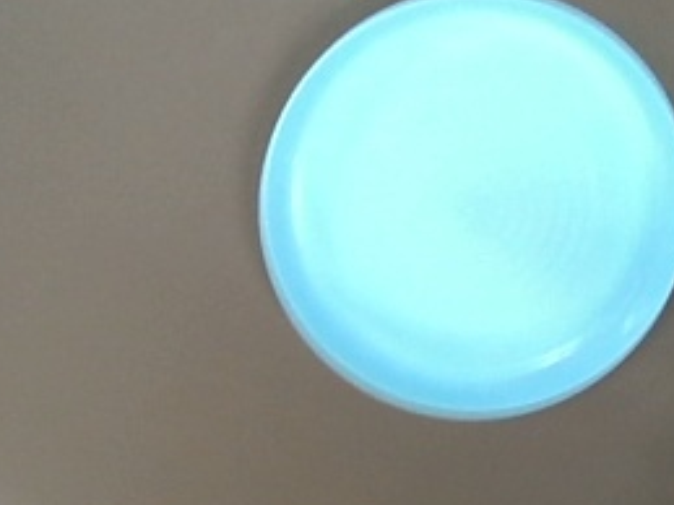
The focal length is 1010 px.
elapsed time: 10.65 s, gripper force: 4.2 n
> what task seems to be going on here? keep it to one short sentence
it's not clear, but the camera may be lining up over the round dish.
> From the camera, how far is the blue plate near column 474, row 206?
17.9 inches.
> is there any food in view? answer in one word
no
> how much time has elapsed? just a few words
10.65 s
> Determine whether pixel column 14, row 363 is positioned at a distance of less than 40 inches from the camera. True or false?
True.
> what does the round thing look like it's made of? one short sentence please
it looks like smooth, shiny plastic or glazed ceramic.
